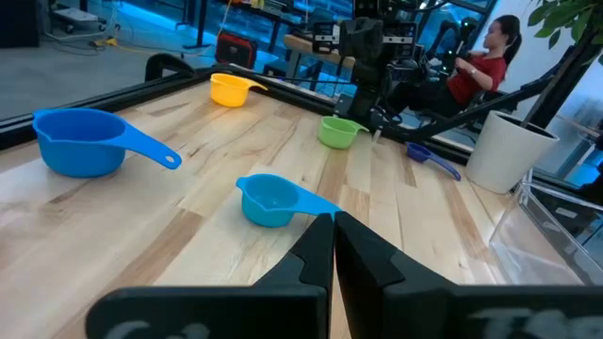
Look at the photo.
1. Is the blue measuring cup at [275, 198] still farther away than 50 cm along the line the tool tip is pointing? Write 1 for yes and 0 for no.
0
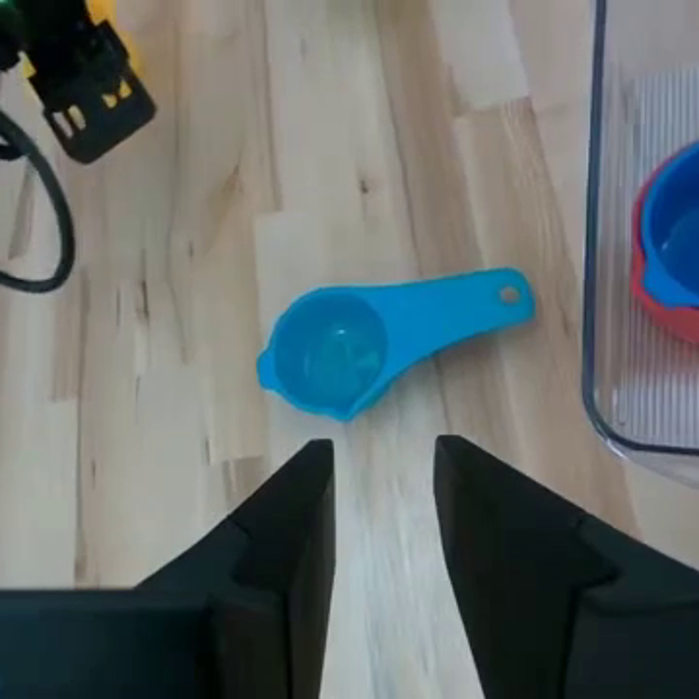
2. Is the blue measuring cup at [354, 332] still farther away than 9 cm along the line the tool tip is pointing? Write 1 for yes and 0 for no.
1
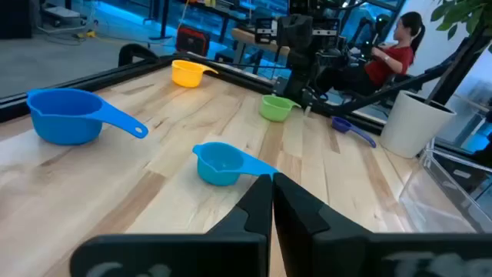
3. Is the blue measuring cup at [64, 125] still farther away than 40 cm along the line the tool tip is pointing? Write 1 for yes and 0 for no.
0
